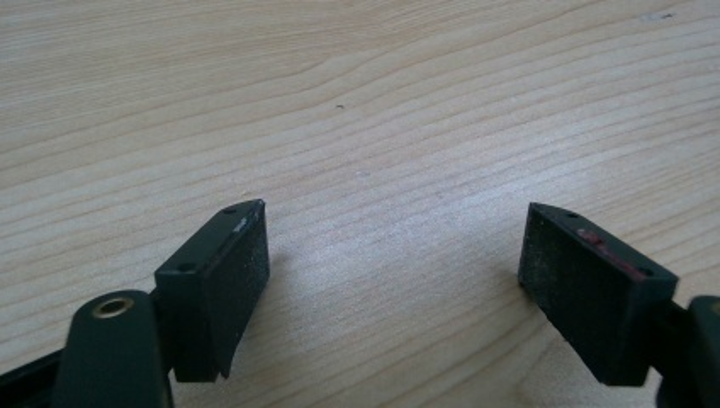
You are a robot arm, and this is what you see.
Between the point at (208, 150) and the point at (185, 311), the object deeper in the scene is the point at (208, 150).
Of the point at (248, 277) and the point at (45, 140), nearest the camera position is the point at (248, 277).
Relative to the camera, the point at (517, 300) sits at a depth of 10.8 centimetres.
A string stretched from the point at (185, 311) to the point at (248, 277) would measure 1.8 centimetres.
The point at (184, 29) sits 16.1 centimetres from the camera.
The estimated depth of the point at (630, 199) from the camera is 12.3 centimetres.
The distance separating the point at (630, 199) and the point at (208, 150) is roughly 14.7 centimetres.
